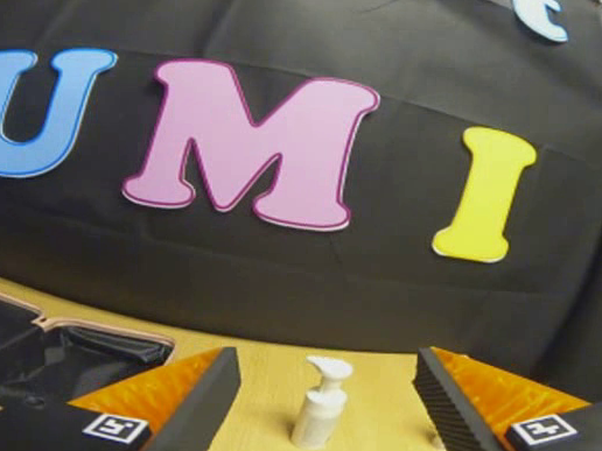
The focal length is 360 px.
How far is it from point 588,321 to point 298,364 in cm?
67.4

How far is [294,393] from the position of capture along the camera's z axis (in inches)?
19.46

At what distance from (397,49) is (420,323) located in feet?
1.846

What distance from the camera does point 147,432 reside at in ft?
0.227

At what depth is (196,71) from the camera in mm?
489

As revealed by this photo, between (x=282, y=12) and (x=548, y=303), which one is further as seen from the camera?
(x=548, y=303)

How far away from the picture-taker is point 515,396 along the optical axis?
84 millimetres

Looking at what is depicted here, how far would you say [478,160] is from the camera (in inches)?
21.41

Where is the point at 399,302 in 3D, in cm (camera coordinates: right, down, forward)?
(17.5, 15.6, 60.2)

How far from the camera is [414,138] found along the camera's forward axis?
534 mm

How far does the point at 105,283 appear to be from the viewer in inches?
23.22

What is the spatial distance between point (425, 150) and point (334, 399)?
0.439 meters

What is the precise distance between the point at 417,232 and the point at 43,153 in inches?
27.33

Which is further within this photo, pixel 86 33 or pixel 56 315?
pixel 56 315

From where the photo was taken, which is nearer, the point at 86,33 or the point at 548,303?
the point at 86,33

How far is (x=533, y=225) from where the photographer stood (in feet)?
1.894

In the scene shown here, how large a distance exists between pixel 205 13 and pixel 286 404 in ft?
2.371

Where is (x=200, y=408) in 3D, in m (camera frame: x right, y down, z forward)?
(-0.033, 0.065, 0.094)

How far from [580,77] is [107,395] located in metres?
0.920

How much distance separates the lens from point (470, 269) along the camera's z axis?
1.939 ft

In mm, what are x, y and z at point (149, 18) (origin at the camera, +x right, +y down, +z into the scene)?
(-274, -414, 460)
